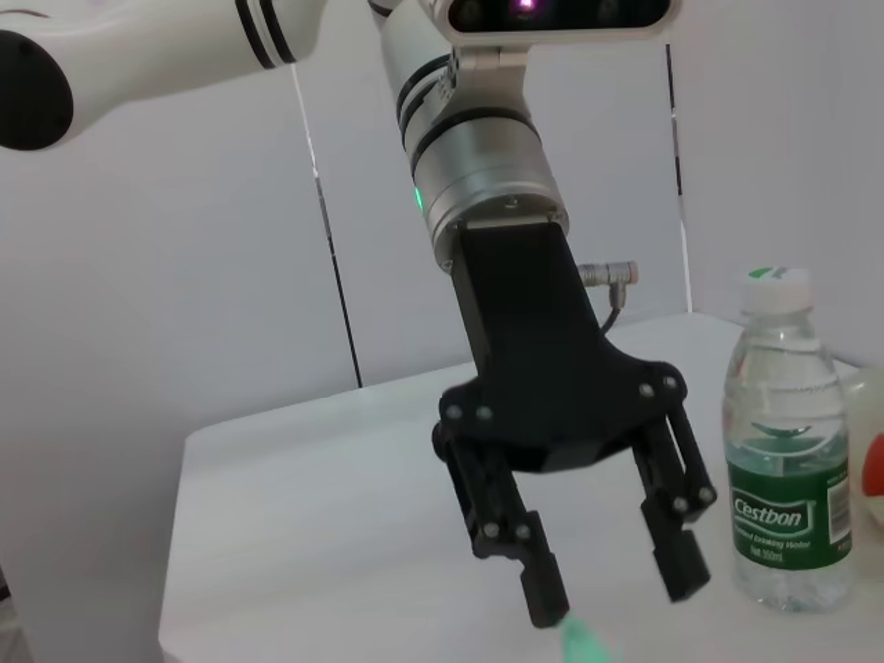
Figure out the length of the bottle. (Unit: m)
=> 0.178
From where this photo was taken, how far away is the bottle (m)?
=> 0.414
